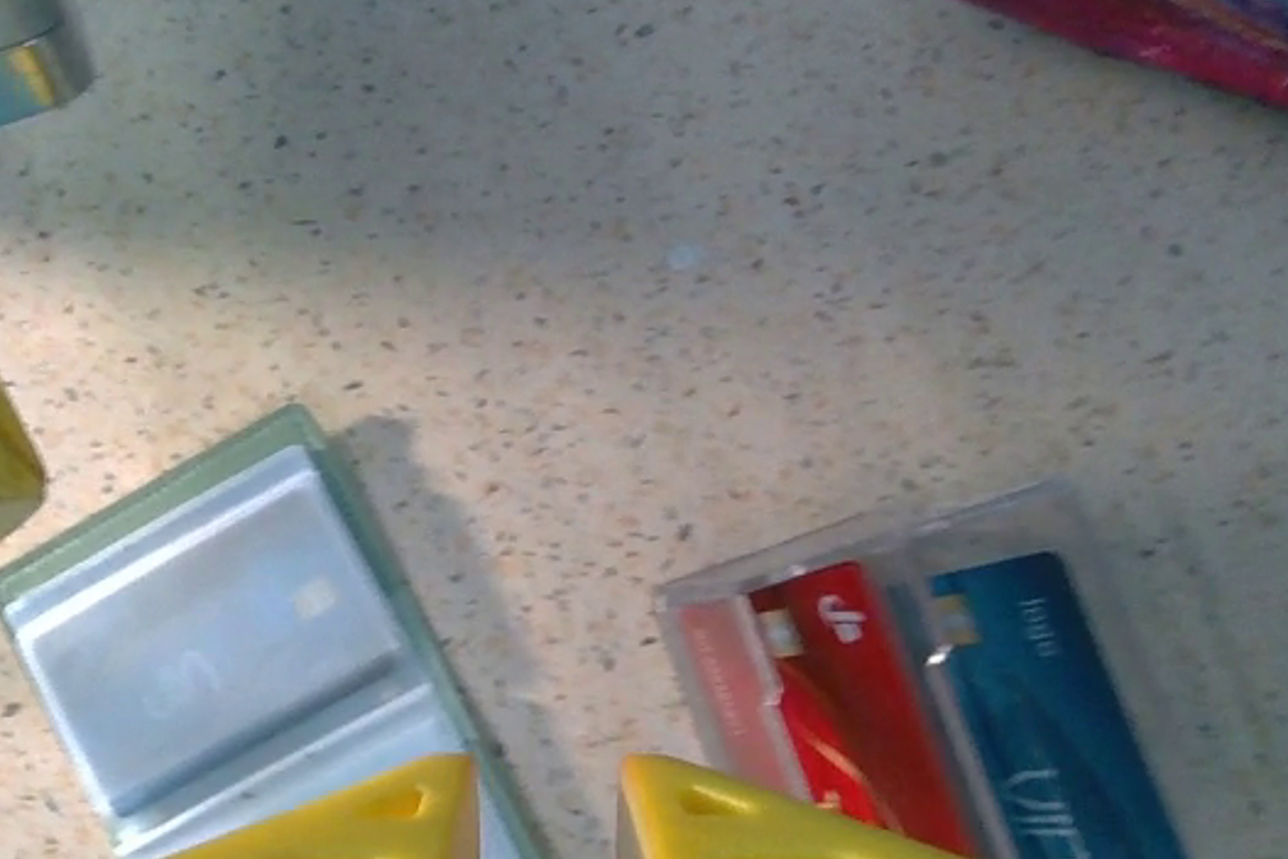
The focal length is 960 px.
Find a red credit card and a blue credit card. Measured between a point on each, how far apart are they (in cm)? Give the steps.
Red credit card: pixel (863, 742), depth ≈ 20.4 cm
Blue credit card: pixel (1081, 806), depth ≈ 18.6 cm
Gap in the image plane ≈ 3.8 cm
Depth gap = 20.4 − 18.6 = 1.8 cm
Straight-line distance = √(gap in the image plane² + depth gap²) = √(3.8² + 1.8²) = 4.2 cm
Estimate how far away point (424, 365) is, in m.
0.26
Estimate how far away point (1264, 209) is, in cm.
23.8
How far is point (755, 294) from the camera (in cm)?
25.1
